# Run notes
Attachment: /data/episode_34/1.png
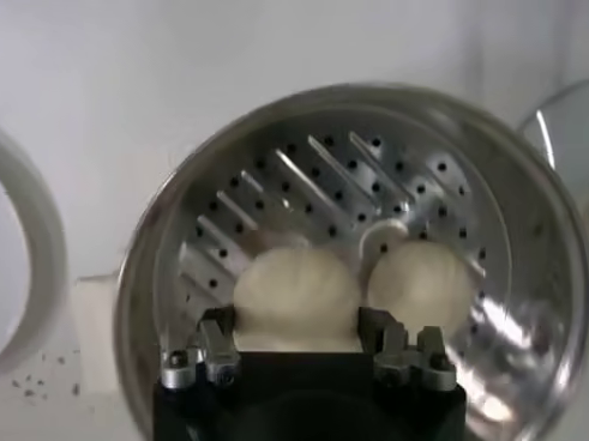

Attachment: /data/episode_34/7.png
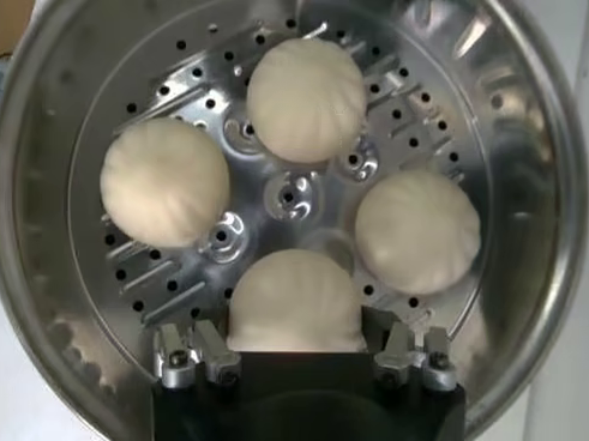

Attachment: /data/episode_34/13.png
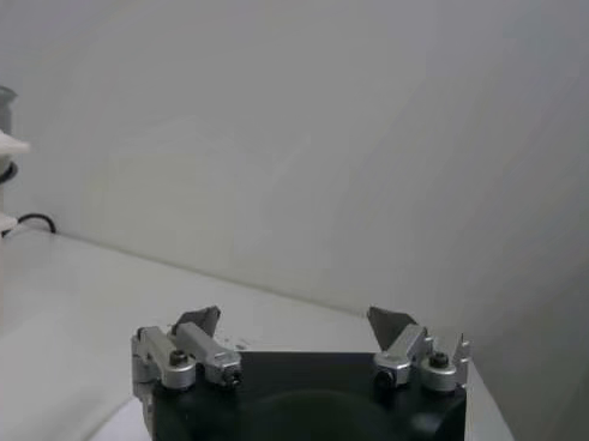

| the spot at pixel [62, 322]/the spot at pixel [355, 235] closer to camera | The spot at pixel [62, 322] |
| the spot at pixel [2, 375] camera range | 31.3 centimeters |
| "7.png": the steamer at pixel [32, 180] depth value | 20.6 centimeters |
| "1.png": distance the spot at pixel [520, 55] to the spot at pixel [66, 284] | 56.5 centimeters |
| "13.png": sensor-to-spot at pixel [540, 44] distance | 46.2 centimeters |
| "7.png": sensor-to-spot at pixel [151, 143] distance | 21.0 centimeters |
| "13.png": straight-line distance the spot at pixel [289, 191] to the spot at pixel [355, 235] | 10.9 centimeters |
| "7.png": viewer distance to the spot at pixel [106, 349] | 22.7 centimeters |
